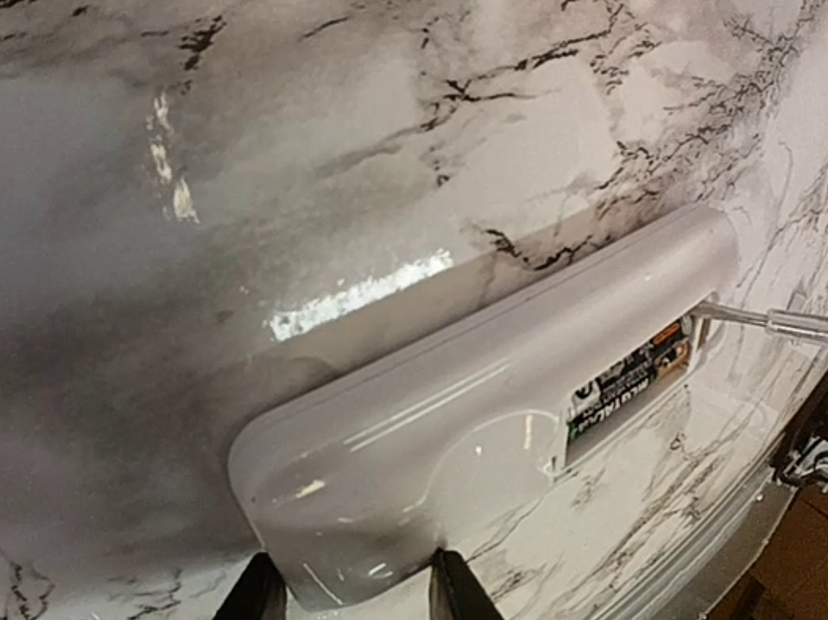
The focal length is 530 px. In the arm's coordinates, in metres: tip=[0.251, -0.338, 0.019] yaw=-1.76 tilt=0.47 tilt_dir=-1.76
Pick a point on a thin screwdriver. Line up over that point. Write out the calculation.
Thin screwdriver: at (813, 328)
Spot straight below the gripper: (358, 576)
Offset right in the picture: about 0.101 m
Offset up in the picture: about 0.042 m
Picture right, in the arm's axes = (cos(yaw), sin(yaw)) = (cos(-1.76), sin(-1.76)) = (-0.188, -0.982)
Picture up, in the arm's axes = (-sin(yaw), cos(yaw)) = (0.982, -0.188)
Move = offset right * picture right + offset up * picture up = 0.101 * (-0.188, -0.982) + 0.042 * (0.982, -0.188) = (0.022, -0.107) m
Goal = tip + move = (0.251, -0.338) + (0.022, -0.107) = (0.273, -0.445) m
Length of the move = sqrt(0.022^2 + (-0.107)^2) = 0.109 m
Lined up before the move (within 0.02 m)? 0.109 >= 0.02, so no
